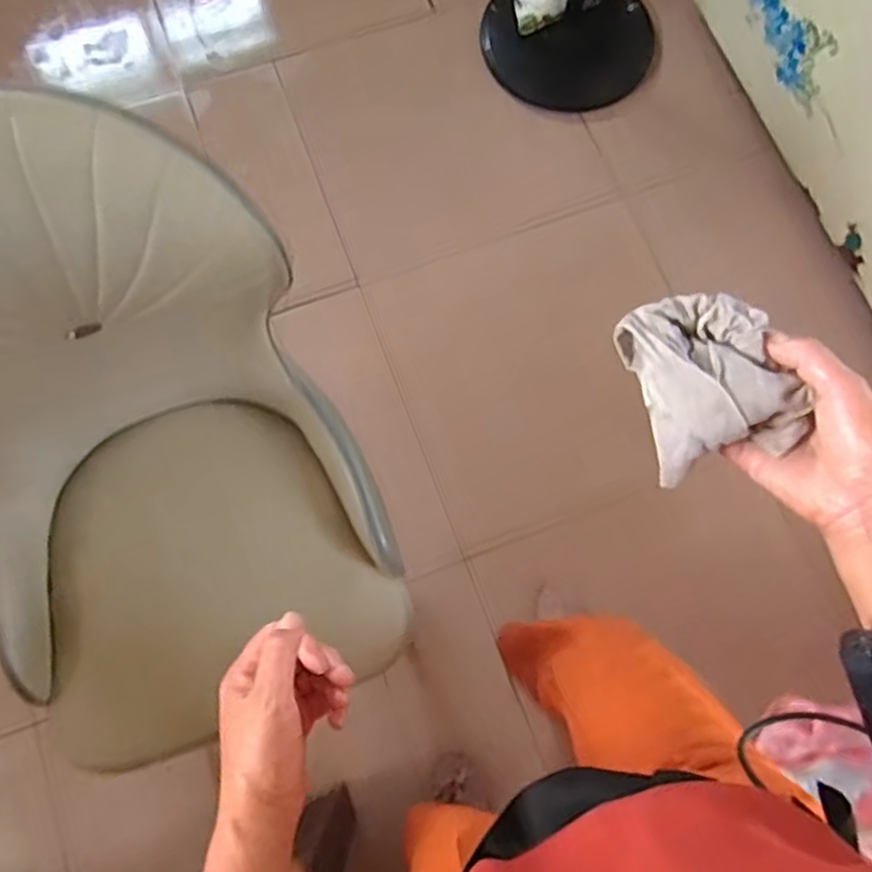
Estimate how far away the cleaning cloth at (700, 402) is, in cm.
44.4
